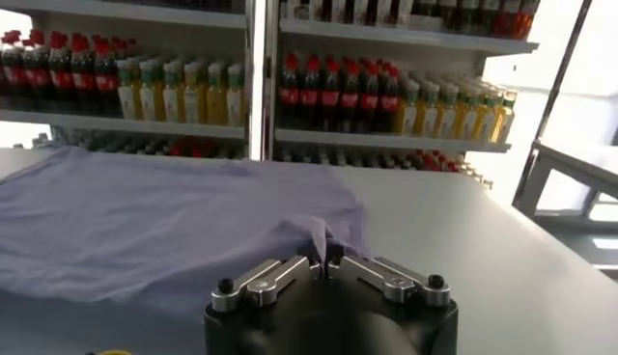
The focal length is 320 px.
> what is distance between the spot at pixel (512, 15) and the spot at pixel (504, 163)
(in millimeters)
1085
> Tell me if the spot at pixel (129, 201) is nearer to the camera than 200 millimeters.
No
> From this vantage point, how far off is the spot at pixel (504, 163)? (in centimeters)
192.4
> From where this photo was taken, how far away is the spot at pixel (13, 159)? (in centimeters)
54.2
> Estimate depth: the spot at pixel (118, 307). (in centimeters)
27.7
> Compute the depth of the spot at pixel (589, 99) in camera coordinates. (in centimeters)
183.2
